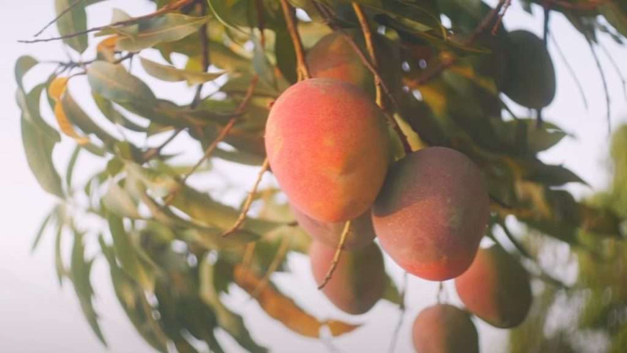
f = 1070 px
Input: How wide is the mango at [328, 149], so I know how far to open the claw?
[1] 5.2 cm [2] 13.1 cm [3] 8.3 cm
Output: [3] 8.3 cm
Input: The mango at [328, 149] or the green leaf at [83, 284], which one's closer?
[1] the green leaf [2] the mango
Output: [2] the mango
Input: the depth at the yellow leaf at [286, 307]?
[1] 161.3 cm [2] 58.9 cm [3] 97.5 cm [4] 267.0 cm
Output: [3] 97.5 cm
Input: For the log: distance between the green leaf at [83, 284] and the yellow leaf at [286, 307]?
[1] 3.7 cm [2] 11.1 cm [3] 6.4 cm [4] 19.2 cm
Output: [4] 19.2 cm
